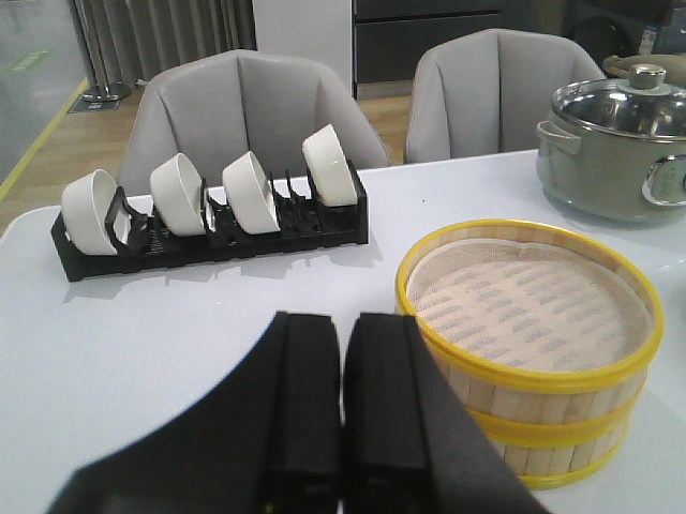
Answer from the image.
Between the spot at column 461, row 471 and the spot at column 394, row 178, the nearer to the camera turns out to be the spot at column 461, row 471.
The distance from the camera to the spot at column 505, row 371 comes out to 0.376m.
Looking through the camera, the spot at column 339, row 230 is about 0.732m away.
The distance from the camera to the spot at column 286, row 366 is 0.091m.
Between the spot at column 339, row 230 and the spot at column 286, row 366, the distance is 0.641m.
The spot at column 94, row 194 is at a depth of 0.662m.
The depth of the spot at column 272, row 220 is 0.694m.
The spot at column 505, row 371 lies at a distance from the spot at column 272, row 220 of about 0.398m.
